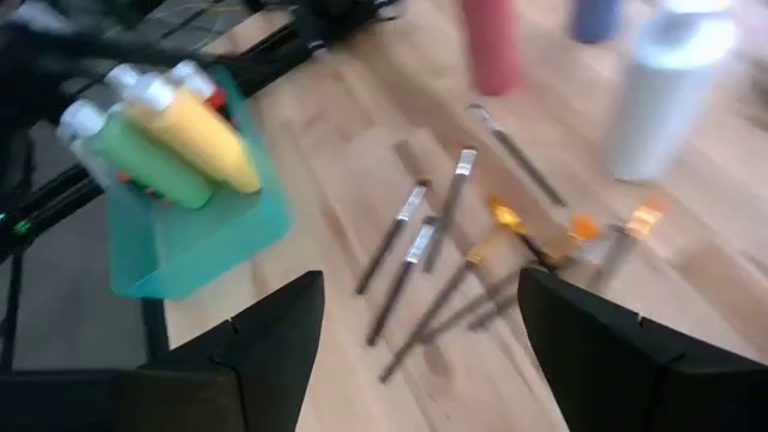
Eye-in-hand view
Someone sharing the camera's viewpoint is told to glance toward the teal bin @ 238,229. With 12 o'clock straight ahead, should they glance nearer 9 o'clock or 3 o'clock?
9 o'clock
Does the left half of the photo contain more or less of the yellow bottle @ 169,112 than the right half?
more
